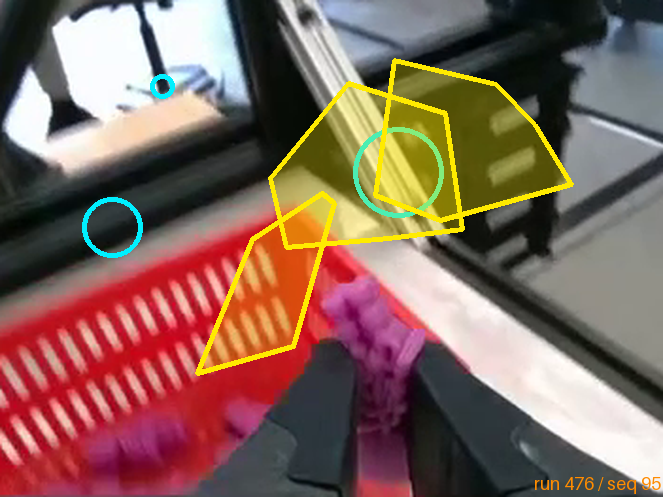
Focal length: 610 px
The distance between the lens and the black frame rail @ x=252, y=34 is three hundred nine millimetres.
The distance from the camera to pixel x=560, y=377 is two hundred eighteen millimetres.
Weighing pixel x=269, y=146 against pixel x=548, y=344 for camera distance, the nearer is pixel x=548, y=344.
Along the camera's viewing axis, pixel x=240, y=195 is three hundred thirty-one millimetres out.
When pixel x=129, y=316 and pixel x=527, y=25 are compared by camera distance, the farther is pixel x=527, y=25.
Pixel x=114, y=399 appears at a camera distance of two hundred fifteen millimetres.
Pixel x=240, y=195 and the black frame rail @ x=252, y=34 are eighty-two millimetres apart.
